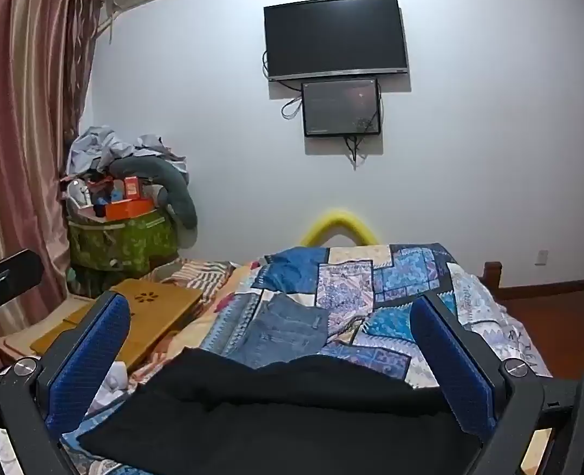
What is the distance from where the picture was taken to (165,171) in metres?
1.761

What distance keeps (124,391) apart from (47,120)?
176.4 centimetres

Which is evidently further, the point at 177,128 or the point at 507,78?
the point at 177,128

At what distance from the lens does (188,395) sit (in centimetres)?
51.4

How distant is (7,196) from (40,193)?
11.20 inches

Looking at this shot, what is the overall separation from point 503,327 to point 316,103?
134.8 cm

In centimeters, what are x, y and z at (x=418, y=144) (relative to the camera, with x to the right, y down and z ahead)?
(66.1, -46.5, 160.2)

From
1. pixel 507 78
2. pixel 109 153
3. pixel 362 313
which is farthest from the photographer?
pixel 109 153

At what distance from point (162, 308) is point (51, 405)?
97.2cm

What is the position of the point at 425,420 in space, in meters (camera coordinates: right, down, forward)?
(0.187, 0.257, 0.390)

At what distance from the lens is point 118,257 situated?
1.653 metres

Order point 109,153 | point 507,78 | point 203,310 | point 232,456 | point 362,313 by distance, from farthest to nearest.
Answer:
1. point 109,153
2. point 507,78
3. point 203,310
4. point 362,313
5. point 232,456

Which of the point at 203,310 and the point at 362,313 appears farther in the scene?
the point at 203,310

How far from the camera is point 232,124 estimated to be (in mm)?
1785

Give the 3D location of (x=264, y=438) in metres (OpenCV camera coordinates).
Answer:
(-0.030, 0.263, 0.378)

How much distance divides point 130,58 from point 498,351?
7.849 feet

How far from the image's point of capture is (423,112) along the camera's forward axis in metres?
1.545

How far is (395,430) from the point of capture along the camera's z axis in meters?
0.379

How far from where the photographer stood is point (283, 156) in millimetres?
1779

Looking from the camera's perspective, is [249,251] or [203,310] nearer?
[203,310]

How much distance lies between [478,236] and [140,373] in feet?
5.678

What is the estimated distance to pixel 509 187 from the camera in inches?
60.94

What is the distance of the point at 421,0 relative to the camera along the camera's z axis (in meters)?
1.351
